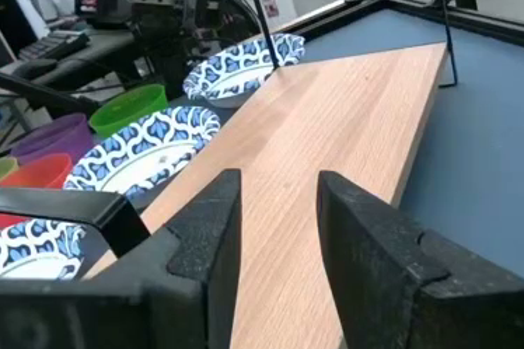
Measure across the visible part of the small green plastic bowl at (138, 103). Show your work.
Actual size ≈ 12.0 cm
Edges: (92, 127), (164, 90)
Apparent size = sqrt((164 - 92)^2 + (127 - 90)^2) = 81 px
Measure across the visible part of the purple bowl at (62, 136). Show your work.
Actual size ≈ 11.2 cm
Edges: (19, 164), (88, 130)
Apparent size = sqrt((88 - 19)^2 + (164 - 130)^2) = 77 px
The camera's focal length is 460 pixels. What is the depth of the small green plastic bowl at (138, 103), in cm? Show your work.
Depth = focal length * actual size / apparent size = 460 * 12.0 / 81 = 68.1 cm
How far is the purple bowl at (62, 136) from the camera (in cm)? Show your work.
Depth = focal length * actual size / apparent size = 460 * 11.2 / 77 = 66.9 cm
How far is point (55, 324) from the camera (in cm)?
3.5
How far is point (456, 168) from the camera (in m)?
0.37
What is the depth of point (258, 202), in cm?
35.2
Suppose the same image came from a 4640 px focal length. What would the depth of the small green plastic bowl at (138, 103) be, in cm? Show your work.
Depth = focal length * actual size / apparent size = 4640 * 12.0 / 81 = 687.4 cm
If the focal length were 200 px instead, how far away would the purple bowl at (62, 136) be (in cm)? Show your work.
Depth = focal length * actual size / apparent size = 200 * 11.2 / 77 = 29.1 cm
